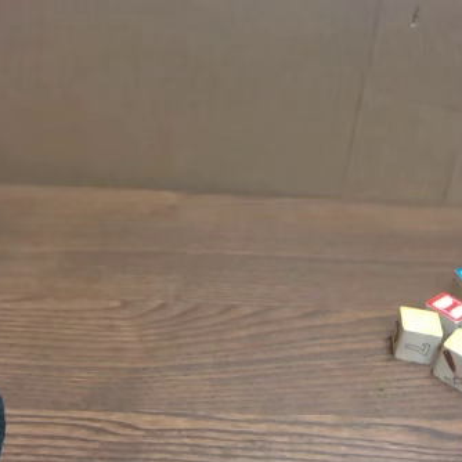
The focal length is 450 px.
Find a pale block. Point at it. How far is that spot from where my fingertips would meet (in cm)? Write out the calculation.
Where the fingertips would meet: at (228, 409), depth ≈ 9.5 cm
Pale block: at (417, 339), depth ≈ 34.0 cm
Forward = object depth − fingertip depth = 34.0 − 9.5 = 24.5 cm
Right of the fingertips ≈ 14.0 cm
Down from the fingertips ≈ 3.4 cm
Distance = √(forward² + right² + down²) = √(24.5² + 14.0² + 3.4²) = 28.4 cm
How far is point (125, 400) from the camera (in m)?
0.304
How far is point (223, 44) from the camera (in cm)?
52.5
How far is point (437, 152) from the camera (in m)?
0.589
